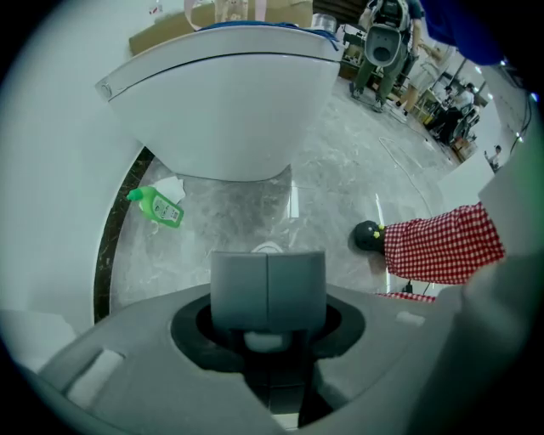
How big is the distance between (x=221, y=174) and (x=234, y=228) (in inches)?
8.73

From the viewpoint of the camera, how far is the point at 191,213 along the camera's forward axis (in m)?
0.472

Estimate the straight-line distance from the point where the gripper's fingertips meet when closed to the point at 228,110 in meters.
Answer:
0.322

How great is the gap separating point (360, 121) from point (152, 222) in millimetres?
1577

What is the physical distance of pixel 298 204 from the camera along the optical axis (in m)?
0.502

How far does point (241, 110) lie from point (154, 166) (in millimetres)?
669

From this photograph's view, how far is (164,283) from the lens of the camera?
369 millimetres

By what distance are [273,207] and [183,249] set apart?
378 millimetres

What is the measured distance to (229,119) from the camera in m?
0.254

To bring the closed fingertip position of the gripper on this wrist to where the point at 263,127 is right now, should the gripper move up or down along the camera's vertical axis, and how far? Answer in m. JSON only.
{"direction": "up", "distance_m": 0.268}

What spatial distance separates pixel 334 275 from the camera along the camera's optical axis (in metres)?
0.409

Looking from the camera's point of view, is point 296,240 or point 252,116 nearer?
point 252,116

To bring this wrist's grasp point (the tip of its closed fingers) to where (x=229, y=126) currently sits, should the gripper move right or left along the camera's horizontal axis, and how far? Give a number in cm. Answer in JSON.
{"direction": "left", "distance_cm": 10.3}

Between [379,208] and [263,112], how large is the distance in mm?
647

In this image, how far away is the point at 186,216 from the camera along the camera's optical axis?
0.467 meters

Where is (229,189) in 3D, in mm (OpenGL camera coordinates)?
(-160, 101, -515)

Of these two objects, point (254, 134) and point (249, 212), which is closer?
point (254, 134)

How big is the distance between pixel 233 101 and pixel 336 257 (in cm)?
55.8

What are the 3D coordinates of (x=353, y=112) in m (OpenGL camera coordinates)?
(0.776, 0.927, -0.857)

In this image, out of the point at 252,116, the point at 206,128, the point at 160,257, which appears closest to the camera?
the point at 252,116

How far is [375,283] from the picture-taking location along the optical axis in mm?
394

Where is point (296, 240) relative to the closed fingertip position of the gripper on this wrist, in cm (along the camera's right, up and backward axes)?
(9.4, -4.0, -34.2)

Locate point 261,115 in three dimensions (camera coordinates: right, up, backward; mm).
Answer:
(-14, 223, -247)

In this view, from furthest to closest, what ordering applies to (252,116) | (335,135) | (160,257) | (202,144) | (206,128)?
1. (335,135)
2. (160,257)
3. (202,144)
4. (206,128)
5. (252,116)

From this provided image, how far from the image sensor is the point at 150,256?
15.70 inches

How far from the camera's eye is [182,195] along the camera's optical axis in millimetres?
493

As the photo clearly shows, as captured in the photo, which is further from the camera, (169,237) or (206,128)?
(169,237)
